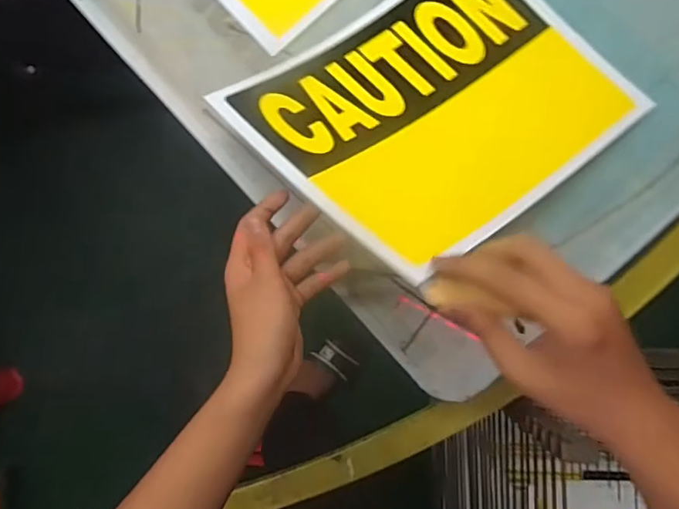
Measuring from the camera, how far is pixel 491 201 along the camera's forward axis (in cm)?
47.1

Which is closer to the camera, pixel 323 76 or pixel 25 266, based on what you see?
pixel 323 76

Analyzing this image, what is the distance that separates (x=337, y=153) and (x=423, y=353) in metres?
0.221

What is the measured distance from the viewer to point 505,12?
21.42 inches

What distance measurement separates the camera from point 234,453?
1.276ft

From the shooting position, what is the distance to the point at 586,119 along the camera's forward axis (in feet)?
1.725

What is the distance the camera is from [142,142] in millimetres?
1792

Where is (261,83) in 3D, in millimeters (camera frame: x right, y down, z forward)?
(-75, -162, 470)

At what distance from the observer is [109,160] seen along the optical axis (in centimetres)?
173.7

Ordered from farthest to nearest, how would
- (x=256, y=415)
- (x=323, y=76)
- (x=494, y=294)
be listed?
1. (x=323, y=76)
2. (x=256, y=415)
3. (x=494, y=294)

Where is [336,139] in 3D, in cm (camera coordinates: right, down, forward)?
(-0.5, -10.3, 45.4)

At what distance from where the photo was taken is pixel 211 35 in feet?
1.727

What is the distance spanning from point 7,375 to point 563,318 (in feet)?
4.464

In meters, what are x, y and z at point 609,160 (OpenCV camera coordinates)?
(0.256, -0.095, 0.542)

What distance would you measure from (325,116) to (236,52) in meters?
0.150

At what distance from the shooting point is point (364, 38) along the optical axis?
52.3 centimetres

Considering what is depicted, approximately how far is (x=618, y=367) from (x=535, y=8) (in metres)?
0.382

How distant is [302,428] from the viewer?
4.098 ft

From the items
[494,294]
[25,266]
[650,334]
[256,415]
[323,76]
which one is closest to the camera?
[494,294]

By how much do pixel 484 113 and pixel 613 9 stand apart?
17.7 cm

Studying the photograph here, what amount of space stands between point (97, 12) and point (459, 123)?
40.1 cm

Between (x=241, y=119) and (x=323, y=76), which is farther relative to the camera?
(x=323, y=76)

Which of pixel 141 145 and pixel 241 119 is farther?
pixel 141 145
